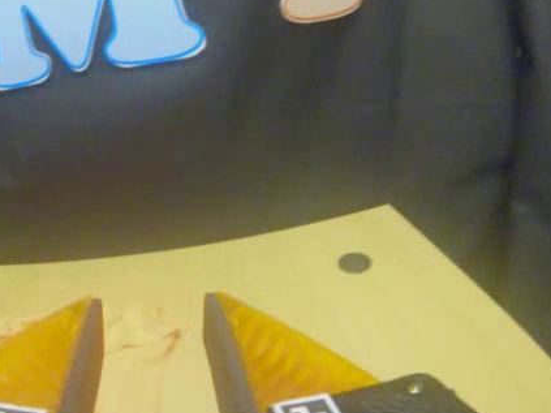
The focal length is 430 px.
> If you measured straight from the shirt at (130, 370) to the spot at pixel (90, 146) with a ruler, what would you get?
~446 mm
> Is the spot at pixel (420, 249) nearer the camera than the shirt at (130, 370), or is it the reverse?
the shirt at (130, 370)
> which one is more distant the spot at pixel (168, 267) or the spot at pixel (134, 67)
the spot at pixel (168, 267)
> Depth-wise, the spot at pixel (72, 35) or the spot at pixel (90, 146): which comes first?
the spot at pixel (72, 35)
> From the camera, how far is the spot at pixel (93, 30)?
~579 mm
